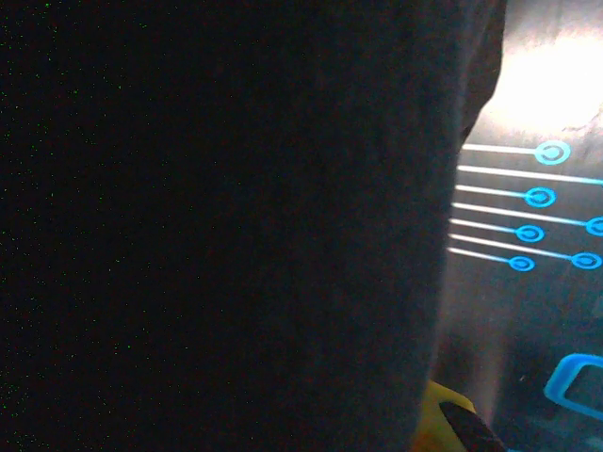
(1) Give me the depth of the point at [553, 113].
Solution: 20.4cm
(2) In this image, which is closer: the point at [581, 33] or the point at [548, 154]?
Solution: the point at [581, 33]
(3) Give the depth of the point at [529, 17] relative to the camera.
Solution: 17.9cm
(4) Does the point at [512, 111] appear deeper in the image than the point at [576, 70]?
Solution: yes
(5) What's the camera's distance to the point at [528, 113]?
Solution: 21.0cm
